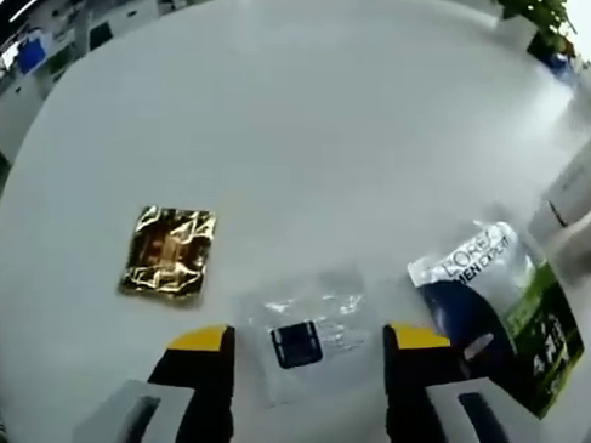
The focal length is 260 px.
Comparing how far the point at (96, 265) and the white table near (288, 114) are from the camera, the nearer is the point at (96, 265).
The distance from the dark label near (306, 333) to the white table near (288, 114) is 17.3 cm.
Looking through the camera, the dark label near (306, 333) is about 12.5 cm away.
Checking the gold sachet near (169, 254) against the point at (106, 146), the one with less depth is the gold sachet near (169, 254).
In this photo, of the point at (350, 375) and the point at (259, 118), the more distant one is the point at (259, 118).
